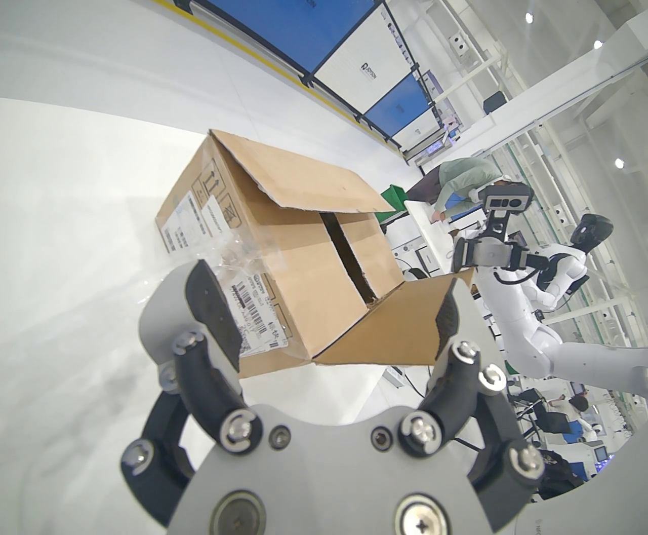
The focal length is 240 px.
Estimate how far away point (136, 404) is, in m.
0.227
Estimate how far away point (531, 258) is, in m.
0.369
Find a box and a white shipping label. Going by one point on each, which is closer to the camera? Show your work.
Box: pixel (329, 296), depth ≈ 25.5 cm
White shipping label: pixel (248, 300), depth ≈ 22.8 cm
Compare the depths: 22.8 < 25.5
Closer to the camera: white shipping label
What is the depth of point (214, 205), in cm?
23.4
